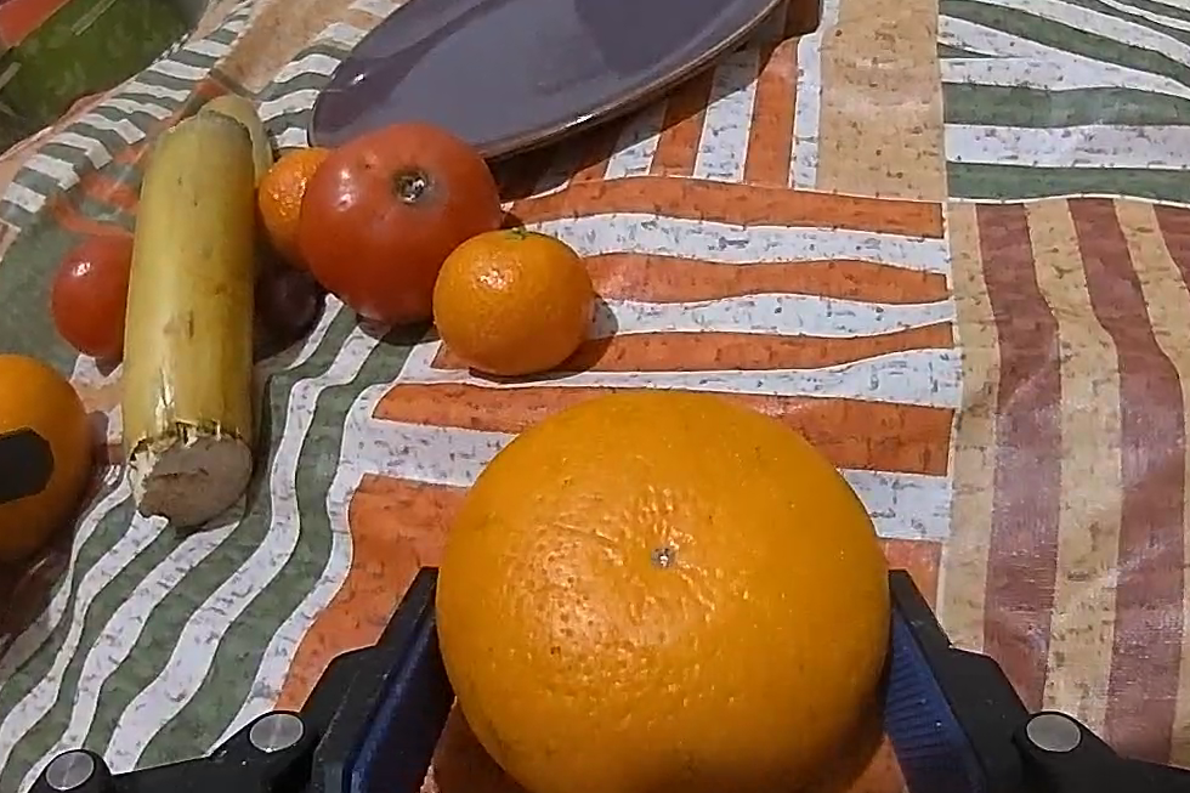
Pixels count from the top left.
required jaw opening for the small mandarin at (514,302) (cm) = 3.4
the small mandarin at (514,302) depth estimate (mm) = 147
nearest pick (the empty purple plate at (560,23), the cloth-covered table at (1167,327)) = cloth-covered table
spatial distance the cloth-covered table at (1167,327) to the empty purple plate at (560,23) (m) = 0.233
